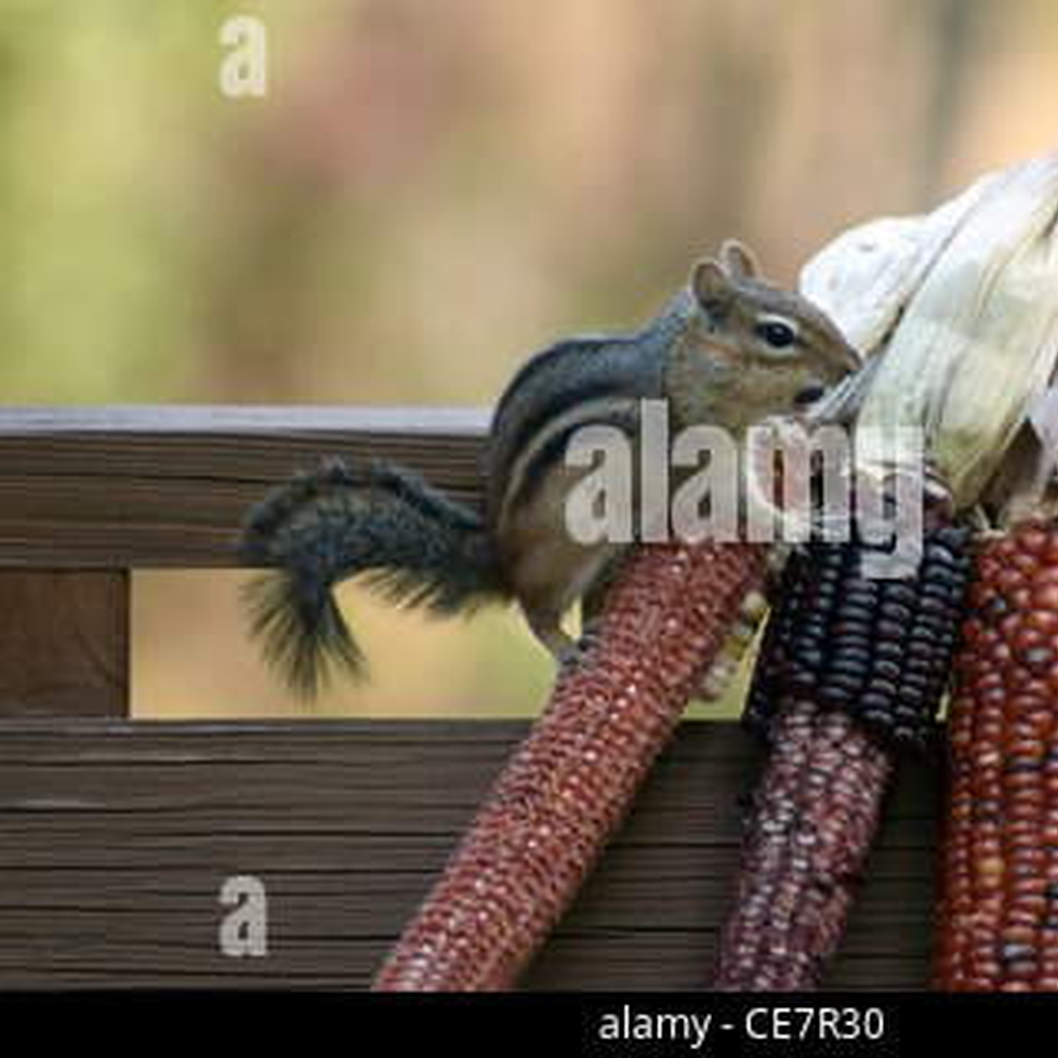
Please work out how wide the corn cob at <834, 745> is. Report lengths in centimetres. Leave out the unit.
4.5
how wide is the chipmunk, more than 4 centimetres?
yes
Using depth, how far is the corn cob at <834, 745> from the chipmunk at <527, 474> in centimetres? Leave out the unit.
10.6
